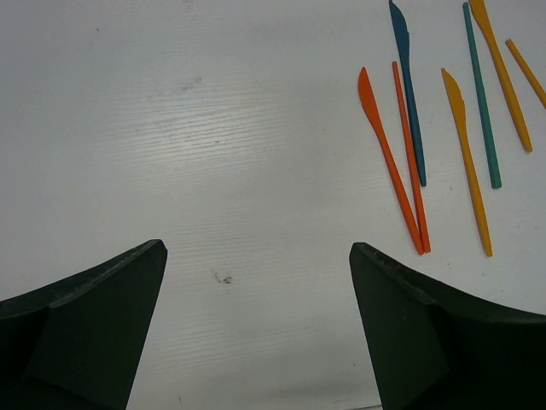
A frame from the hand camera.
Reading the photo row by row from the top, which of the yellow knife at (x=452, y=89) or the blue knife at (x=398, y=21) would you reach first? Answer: the blue knife
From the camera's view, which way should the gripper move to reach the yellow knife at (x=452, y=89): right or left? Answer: right
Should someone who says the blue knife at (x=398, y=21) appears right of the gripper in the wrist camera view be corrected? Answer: no
